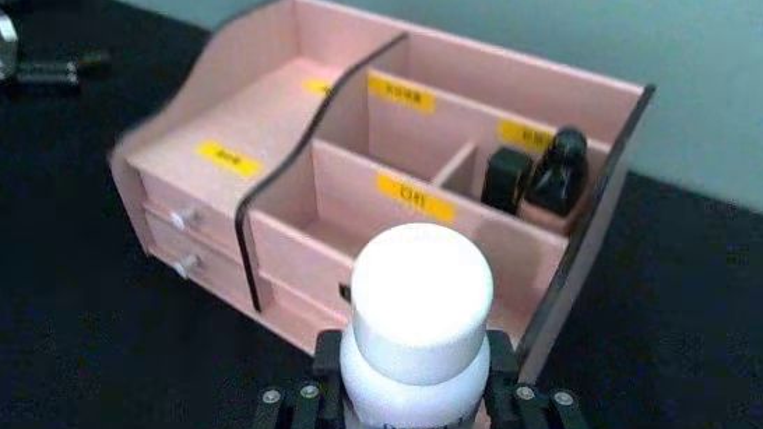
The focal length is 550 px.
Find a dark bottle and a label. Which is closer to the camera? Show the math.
Dark bottle: pixel (561, 175), depth ≈ 27.2 cm
Label: pixel (396, 189), depth ≈ 30.8 cm
Compare the depths: 27.2 < 30.8
Answer: dark bottle
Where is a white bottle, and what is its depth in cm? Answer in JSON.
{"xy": [414, 343], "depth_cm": 11.8}
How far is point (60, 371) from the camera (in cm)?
32.4
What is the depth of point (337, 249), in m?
0.346
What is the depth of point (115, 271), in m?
0.384
